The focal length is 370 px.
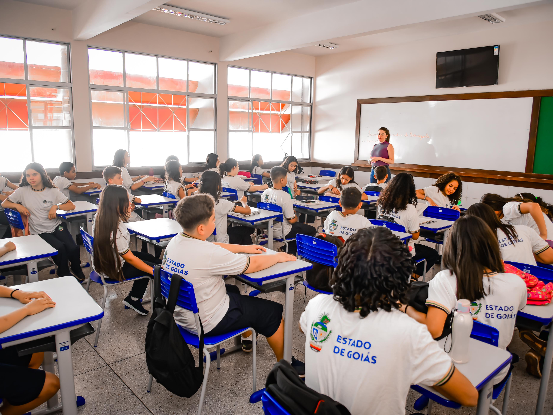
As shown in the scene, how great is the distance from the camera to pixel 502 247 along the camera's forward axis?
237 centimetres

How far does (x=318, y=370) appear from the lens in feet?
3.92

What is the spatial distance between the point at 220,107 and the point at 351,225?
5.56 metres

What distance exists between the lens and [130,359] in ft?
8.32

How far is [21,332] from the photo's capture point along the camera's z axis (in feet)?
4.95

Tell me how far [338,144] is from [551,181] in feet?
14.3

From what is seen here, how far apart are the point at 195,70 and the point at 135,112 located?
1543 millimetres

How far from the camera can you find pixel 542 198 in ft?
19.6

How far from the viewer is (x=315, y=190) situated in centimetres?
616

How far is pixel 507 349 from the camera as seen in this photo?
8.89 feet

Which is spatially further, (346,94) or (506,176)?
(346,94)

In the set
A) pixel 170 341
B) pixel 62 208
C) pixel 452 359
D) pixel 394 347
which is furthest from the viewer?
pixel 62 208

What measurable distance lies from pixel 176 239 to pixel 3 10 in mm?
5458

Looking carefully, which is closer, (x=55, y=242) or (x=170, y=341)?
(x=170, y=341)

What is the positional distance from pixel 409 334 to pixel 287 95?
865 centimetres

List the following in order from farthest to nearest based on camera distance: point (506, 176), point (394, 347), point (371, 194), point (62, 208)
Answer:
point (506, 176), point (371, 194), point (62, 208), point (394, 347)

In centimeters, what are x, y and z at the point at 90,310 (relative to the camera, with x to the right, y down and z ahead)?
(-85, 47, 171)

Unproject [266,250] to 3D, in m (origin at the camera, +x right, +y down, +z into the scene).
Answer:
(-0.07, 0.29, 2.51)

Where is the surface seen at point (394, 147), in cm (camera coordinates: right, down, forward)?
(252, -128, 804)

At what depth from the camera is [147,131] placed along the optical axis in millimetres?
6989

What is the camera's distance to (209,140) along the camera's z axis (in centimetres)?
784

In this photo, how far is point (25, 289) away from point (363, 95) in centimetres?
782
